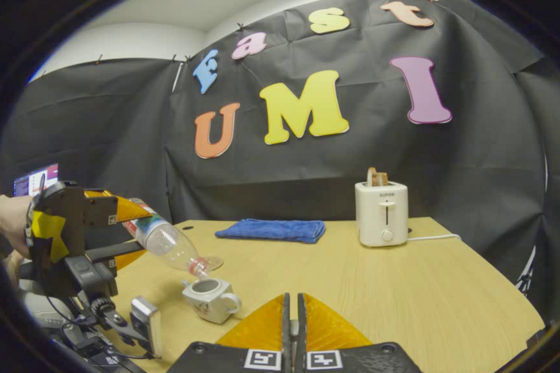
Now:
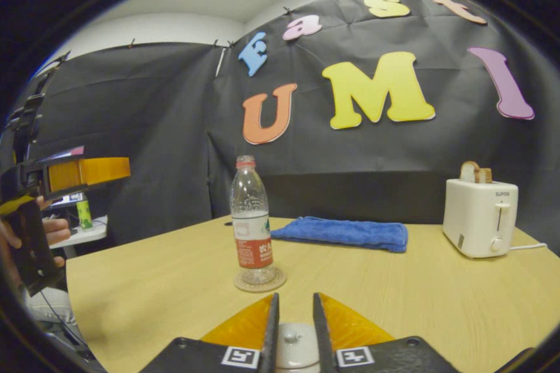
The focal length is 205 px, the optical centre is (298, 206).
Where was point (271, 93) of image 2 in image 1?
[218, 111]
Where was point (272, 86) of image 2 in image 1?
[220, 104]
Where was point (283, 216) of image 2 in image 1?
[229, 219]
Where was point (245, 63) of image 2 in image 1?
[198, 80]
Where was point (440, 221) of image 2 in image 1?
[354, 217]
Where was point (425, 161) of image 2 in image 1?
[340, 168]
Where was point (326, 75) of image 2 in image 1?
[263, 96]
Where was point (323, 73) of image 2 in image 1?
[260, 94]
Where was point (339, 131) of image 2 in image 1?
[271, 146]
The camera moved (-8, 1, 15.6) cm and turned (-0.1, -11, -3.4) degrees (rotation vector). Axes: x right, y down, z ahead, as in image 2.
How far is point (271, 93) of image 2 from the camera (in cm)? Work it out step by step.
In image 1: (218, 111)
Lens distortion: too large to triangulate
Depth by eye ≈ 80.3 cm
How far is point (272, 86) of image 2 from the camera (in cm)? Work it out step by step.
In image 1: (220, 104)
Lens distortion: too large to triangulate
Depth by eye ≈ 79.8 cm
